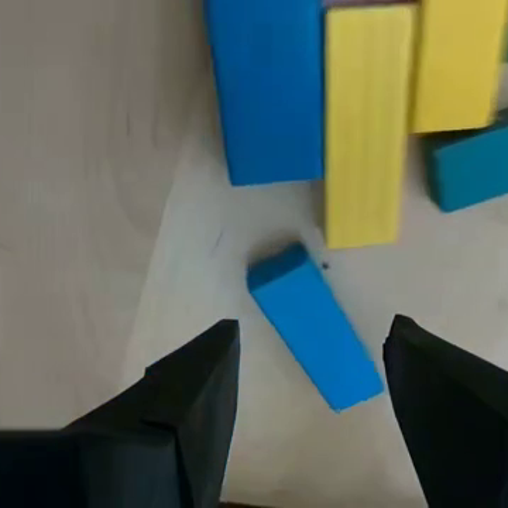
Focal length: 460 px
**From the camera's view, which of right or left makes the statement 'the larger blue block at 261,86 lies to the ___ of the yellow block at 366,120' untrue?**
right

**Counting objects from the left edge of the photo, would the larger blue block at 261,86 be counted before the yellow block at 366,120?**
yes

